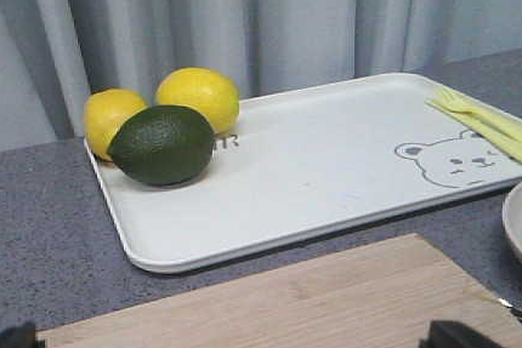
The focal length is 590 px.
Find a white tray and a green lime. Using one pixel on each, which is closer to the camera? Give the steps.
White tray: pixel (322, 159), depth ≈ 52.7 cm
Green lime: pixel (163, 146), depth ≈ 46.2 cm
Compare the depths: 46.2 < 52.7
Closer to the camera: green lime
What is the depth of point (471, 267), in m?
0.384
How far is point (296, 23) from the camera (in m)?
0.664
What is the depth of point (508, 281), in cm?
36.9
